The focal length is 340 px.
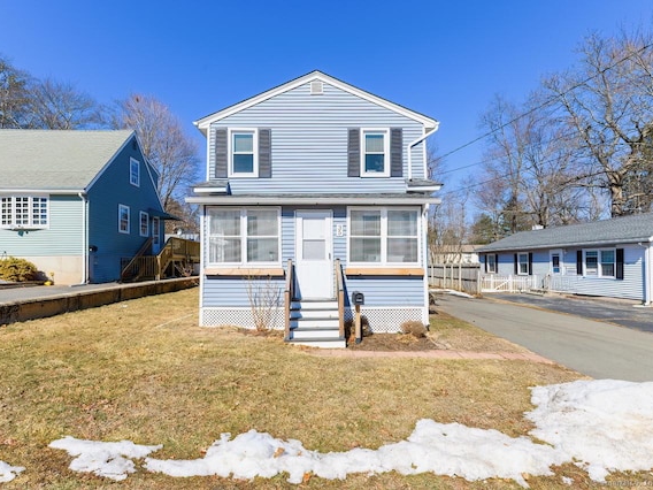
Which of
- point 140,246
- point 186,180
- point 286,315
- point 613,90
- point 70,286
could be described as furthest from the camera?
point 186,180

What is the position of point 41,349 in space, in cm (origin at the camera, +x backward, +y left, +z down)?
(-597, 513, 187)

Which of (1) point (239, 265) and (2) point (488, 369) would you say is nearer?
(2) point (488, 369)

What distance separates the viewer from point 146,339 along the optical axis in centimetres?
684

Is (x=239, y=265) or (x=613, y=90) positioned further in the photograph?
(x=613, y=90)

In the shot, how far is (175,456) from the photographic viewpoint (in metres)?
3.06

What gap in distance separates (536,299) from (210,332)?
644 inches

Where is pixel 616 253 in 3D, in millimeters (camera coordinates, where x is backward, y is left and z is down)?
(-16345, -13800, 400)

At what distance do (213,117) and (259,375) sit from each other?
23.4ft

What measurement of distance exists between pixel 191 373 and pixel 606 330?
1077 centimetres

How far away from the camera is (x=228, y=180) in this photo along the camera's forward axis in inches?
356

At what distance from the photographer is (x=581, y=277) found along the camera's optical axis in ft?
59.9

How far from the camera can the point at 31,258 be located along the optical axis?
47.7 ft

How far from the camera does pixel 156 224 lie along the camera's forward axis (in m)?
22.4

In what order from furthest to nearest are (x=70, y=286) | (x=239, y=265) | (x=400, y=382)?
(x=70, y=286)
(x=239, y=265)
(x=400, y=382)

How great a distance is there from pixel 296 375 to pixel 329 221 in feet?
14.1

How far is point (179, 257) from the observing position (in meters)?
19.5

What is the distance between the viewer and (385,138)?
9434 mm

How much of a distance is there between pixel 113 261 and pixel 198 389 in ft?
50.9

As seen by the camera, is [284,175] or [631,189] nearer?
[284,175]

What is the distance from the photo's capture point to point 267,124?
9332mm

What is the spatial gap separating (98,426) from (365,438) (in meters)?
2.80

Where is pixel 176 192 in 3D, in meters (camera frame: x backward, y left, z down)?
(-34.73, 15.63, -5.46)
